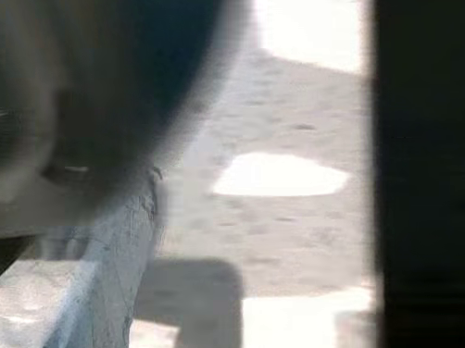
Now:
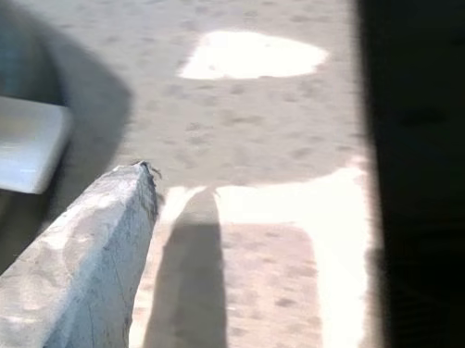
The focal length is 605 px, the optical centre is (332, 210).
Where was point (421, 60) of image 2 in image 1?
[426, 220]
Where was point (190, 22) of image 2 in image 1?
[218, 157]
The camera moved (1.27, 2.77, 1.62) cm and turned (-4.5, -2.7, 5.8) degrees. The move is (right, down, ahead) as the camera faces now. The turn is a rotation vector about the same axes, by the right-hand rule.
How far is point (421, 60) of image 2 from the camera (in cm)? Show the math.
Match in image 1: (426, 220)
Lens distortion: small
Without the rotation = (426, 220) rotated by (4.5, 2.7, -5.8) degrees = (454, 161)
Shift in y = 161 - 60 = 101 px
Pixels from centre = 161 - 210 = -49 px
Depth = (focal length × move down - pixels from centre × move ahead) / shift = (605 × 2.77 - (-49) × 1.62) / 101 = (1675.85 - (-79.38)) / 101 = 1755.23 / 101 = 17.4 cm
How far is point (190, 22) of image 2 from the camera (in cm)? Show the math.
Match in image 1: (218, 157)
Lens distortion: small
Without the rotation = (218, 157) rotated by (4.5, 2.7, -5.8) degrees = (239, 120)
Shift in y = 120 - 22 = 98 px
Pixels from centre = 120 - 210 = -90 px
Depth = (focal length × move down - pixels from centre × move ahead) / shift = (605 × 2.77 - (-90) × 1.62) / 98 = (1675.85 - (-145.8)) / 98 = 1821.65 / 98 = 18.6 cm
